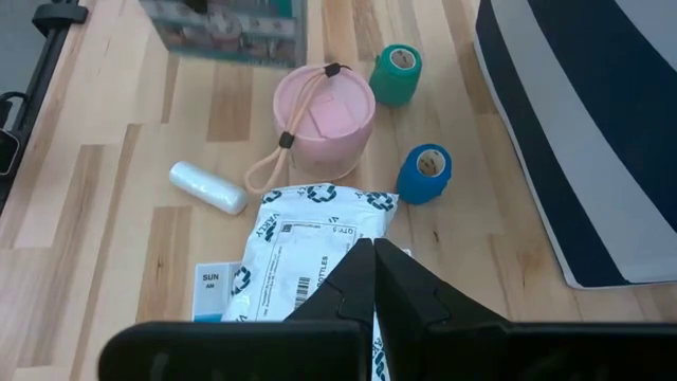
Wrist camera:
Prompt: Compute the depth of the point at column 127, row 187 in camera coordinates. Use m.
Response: Looks like 0.349 m.

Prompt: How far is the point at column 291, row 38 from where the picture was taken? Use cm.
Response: The point at column 291, row 38 sits about 30.6 cm away.

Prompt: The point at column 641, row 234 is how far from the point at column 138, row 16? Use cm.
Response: About 57.6 cm apart.

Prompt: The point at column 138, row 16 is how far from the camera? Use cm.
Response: It's 44.9 cm away.

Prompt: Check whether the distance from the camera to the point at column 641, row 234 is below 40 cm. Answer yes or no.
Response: Yes.

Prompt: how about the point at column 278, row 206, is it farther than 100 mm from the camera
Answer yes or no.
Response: Yes.

